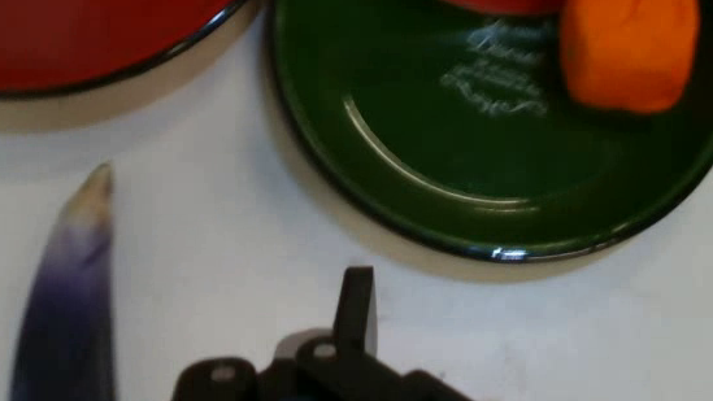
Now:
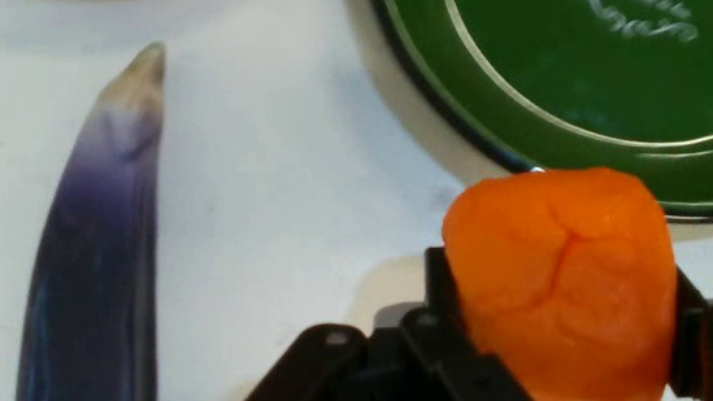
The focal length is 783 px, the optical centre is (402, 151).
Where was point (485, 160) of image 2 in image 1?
[383, 229]
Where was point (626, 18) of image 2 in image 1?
[491, 100]
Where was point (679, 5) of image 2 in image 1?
[532, 86]
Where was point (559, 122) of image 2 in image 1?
[445, 190]
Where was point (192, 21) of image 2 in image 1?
[136, 140]
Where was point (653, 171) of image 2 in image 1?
[523, 222]
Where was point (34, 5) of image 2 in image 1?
[2, 142]
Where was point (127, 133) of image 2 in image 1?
[85, 242]
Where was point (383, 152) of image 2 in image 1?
[303, 231]
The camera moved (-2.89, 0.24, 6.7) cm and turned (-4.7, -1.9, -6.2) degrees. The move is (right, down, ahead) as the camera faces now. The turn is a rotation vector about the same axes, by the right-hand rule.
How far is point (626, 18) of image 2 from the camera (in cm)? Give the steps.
In image 1: (491, 100)
Lens distortion: small
Corrected for the turn = (491, 100) rotated by (4.7, 1.9, 6.2) degrees = (527, 46)
Parallax in x = 527 - 626 = -99 px
Pixels from centre = 527 - 402 = 125 px
Depth = (focal length × move right - pixels from centre × move ahead) / parallax = (783 × (-2.89) - 125 × 6.7) / (-99) = (-2262.87 - 837.5) / (-99) = -3100.37 / (-99) = 31.3 cm
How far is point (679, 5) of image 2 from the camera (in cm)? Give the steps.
In image 1: (532, 86)
Lens distortion: small
Corrected for the turn = (532, 86) rotated by (4.7, 1.9, 6.2) degrees = (570, 36)
Parallax in x = 570 - 679 = -109 px
Pixels from centre = 570 - 402 = 168 px
Depth = (focal length × move right - pixels from centre × move ahead) / parallax = (783 × (-2.89) - 168 × 6.7) / (-109) = (-2262.87 - 1125.6) / (-109) = -3388.47 / (-109) = 31.1 cm
